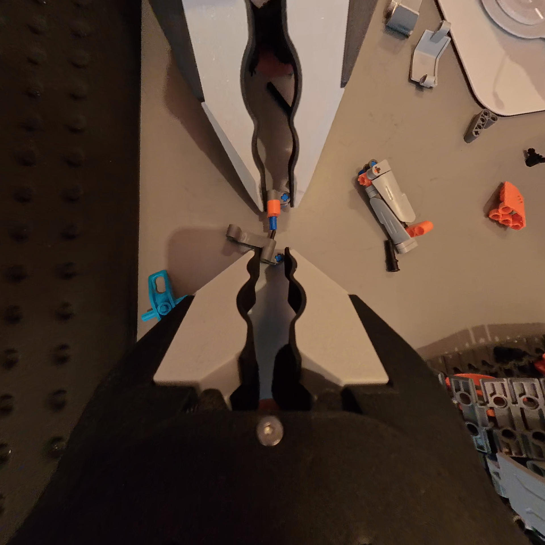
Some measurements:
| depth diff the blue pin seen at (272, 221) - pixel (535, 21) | -70 mm. |
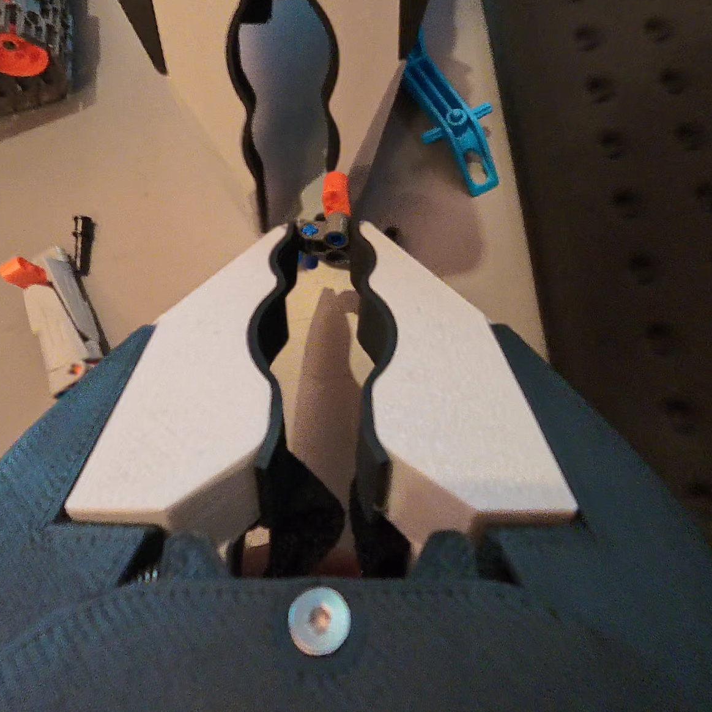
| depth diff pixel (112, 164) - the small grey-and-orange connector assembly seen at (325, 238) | 64 mm. |
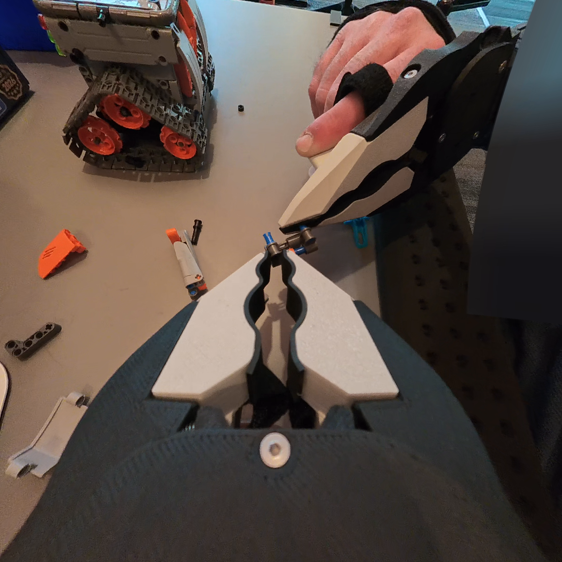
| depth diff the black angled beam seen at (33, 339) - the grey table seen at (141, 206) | -60 mm. |
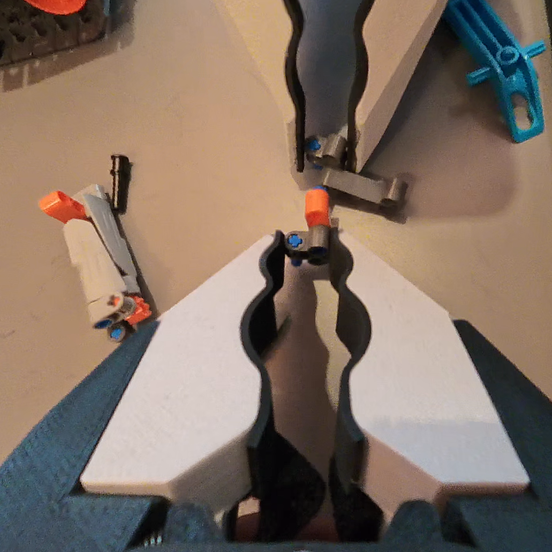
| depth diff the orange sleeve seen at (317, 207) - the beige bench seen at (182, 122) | -56 mm. |
